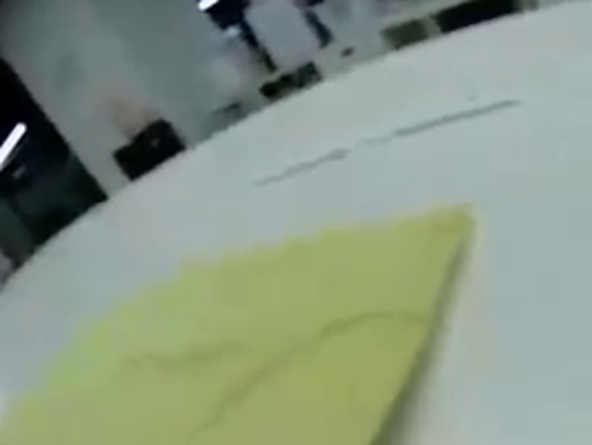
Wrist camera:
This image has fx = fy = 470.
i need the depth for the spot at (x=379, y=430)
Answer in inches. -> about 5.9 inches
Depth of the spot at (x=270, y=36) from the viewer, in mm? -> about 2477 millimeters
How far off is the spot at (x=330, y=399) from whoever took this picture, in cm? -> about 15.8 centimeters
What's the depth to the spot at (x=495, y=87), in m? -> about 0.437 meters
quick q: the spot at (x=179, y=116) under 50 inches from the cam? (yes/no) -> no
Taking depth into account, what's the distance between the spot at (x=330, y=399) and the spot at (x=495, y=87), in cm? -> about 39.6 centimeters
